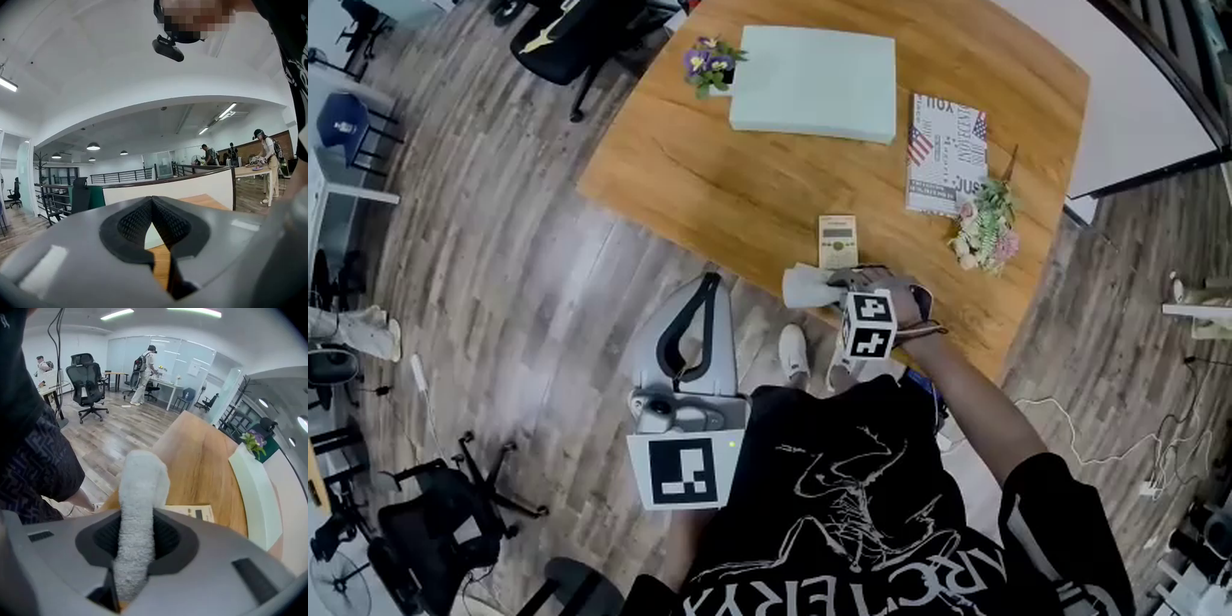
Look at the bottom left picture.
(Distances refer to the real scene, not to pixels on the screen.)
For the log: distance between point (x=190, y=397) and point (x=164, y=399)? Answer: 0.91 m.
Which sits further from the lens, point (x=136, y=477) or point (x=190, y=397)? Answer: Point (x=190, y=397).
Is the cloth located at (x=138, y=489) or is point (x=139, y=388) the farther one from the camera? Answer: Point (x=139, y=388).
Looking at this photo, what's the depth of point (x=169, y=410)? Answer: 2.57 m.
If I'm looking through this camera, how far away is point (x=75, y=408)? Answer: 1.46 m.
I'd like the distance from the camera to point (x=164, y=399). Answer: 2.88 m.
